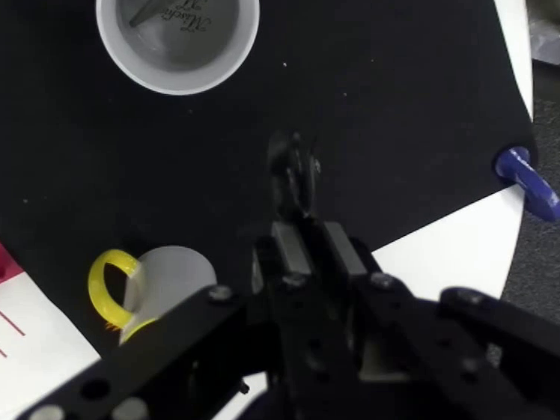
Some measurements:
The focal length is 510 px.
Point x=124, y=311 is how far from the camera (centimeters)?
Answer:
36.0 cm
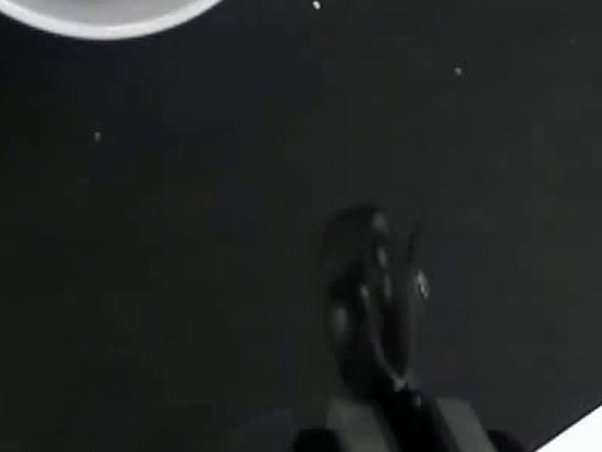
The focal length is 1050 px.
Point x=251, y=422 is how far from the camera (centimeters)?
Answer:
36.5 cm
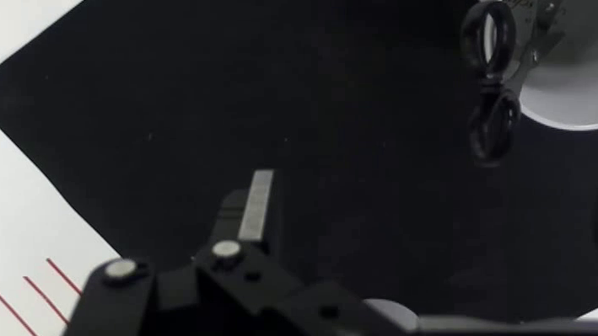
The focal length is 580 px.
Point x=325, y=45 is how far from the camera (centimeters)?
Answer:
33.5 cm
